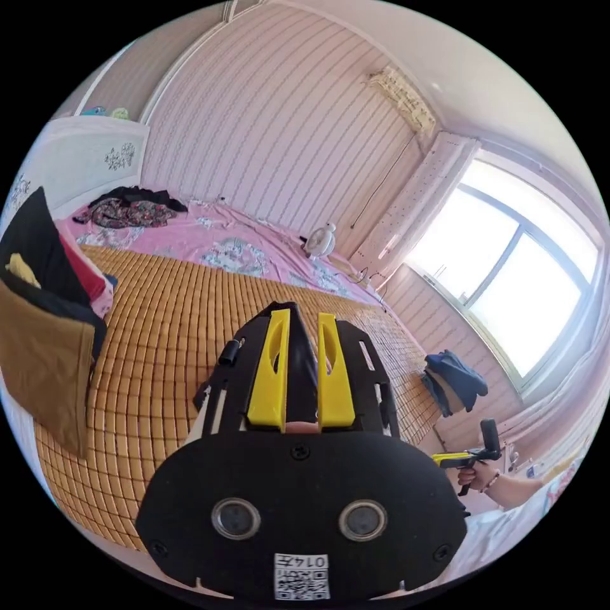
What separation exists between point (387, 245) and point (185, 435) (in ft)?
8.02

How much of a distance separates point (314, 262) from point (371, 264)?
1166 mm

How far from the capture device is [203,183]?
1.25 meters

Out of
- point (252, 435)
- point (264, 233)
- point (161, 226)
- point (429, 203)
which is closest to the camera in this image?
point (252, 435)

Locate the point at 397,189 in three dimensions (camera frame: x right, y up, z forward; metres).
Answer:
(1.199, 1.627, 1.875)

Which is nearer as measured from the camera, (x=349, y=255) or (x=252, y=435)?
(x=252, y=435)

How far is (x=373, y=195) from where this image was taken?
187.6 centimetres

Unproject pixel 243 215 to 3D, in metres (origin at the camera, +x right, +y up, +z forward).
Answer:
(-0.565, 0.850, 1.402)

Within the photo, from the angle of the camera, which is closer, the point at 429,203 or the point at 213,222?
the point at 213,222

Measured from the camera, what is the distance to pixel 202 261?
648mm

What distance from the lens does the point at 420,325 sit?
67.02 inches

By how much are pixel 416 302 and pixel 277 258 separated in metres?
1.59

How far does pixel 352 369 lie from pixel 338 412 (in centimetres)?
2.3

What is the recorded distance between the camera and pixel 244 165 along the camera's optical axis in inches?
50.78

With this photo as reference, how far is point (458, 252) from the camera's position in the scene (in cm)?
156.3

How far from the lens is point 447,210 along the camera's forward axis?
5.371ft

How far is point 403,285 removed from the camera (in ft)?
6.26

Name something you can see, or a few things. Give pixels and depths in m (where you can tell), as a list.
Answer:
- window [508,279]
- pink sheet [235,241]: 0.942 m
- small fan [322,238]: 1.273 m
